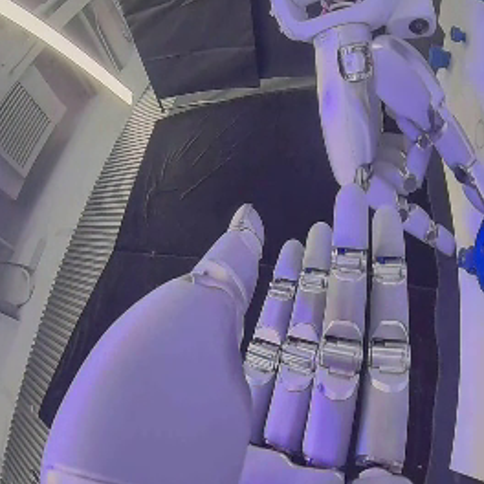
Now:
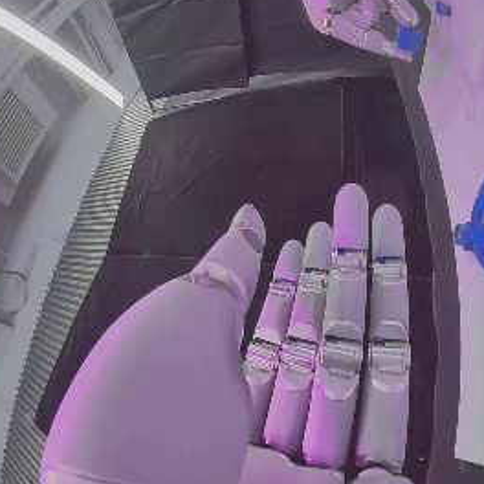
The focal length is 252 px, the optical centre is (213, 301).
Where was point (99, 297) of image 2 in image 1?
[106, 294]
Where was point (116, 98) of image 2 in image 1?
[124, 94]
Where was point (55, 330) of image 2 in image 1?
[61, 325]
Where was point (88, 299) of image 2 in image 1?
[95, 295]
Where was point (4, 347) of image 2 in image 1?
[9, 339]
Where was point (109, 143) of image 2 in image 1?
[117, 140]
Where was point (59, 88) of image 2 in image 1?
[68, 83]
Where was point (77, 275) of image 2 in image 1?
[84, 271]
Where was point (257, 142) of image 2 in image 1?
[266, 145]
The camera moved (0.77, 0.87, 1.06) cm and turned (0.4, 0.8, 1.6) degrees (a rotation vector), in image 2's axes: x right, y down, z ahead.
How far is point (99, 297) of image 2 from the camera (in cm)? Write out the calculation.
Match in image 1: (106, 294)
Lens distortion: too large to triangulate
Depth by eye ≈ 103.4 cm
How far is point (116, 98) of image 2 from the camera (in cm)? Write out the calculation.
Match in image 1: (124, 94)
Lens distortion: too large to triangulate
Depth by eye ≈ 155.8 cm
